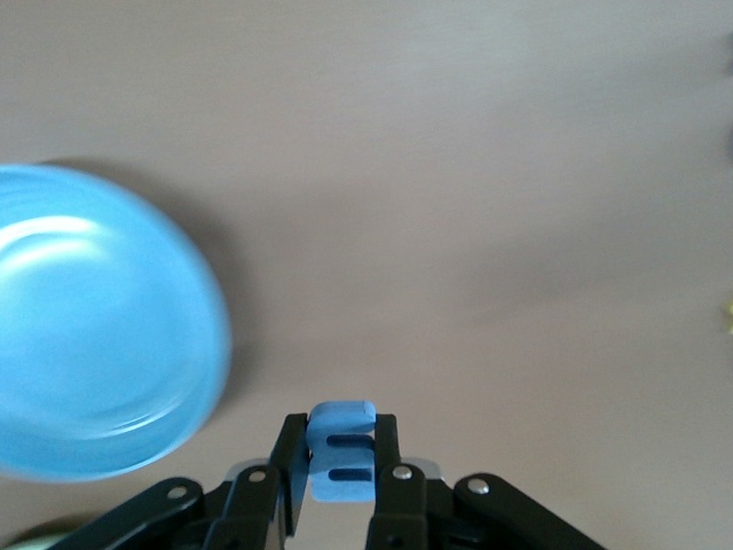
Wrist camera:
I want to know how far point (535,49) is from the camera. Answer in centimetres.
25.4 centimetres
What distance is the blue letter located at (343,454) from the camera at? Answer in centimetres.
14.5 centimetres
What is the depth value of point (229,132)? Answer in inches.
10.0 inches
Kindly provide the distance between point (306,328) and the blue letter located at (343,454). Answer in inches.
6.1 inches
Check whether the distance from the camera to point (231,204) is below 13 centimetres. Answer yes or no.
no
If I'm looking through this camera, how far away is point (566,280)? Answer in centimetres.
29.8 centimetres
